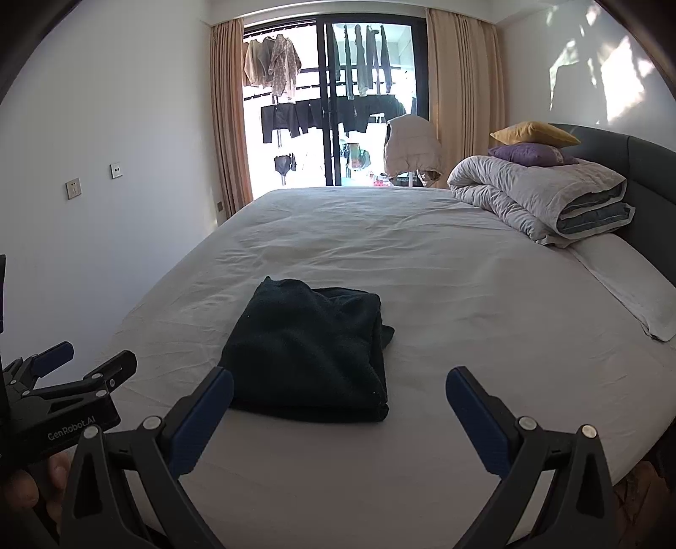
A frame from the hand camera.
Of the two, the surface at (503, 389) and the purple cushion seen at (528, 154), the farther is the purple cushion seen at (528, 154).
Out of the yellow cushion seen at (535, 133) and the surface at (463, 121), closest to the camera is the yellow cushion seen at (535, 133).
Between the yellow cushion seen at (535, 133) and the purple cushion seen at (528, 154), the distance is 19.6 cm.
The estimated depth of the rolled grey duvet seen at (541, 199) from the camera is 82.5 cm.
